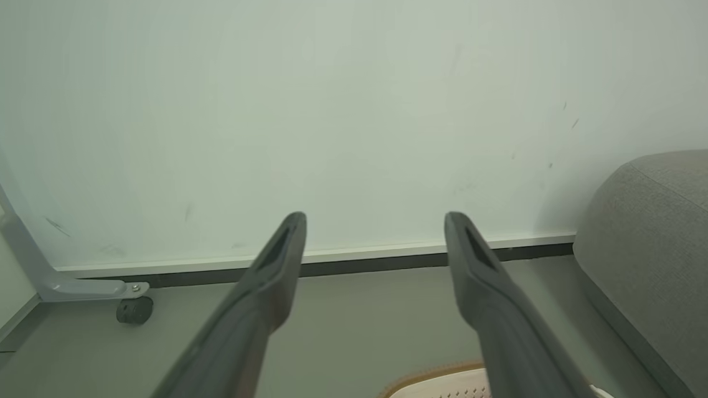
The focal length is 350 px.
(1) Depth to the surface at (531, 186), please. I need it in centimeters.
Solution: 73.4
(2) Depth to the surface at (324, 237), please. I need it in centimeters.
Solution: 75.2
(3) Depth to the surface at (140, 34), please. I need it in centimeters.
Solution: 55.5
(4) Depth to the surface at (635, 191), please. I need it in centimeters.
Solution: 54.0
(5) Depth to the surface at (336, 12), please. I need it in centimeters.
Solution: 56.2
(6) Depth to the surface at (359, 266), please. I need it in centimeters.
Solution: 79.5
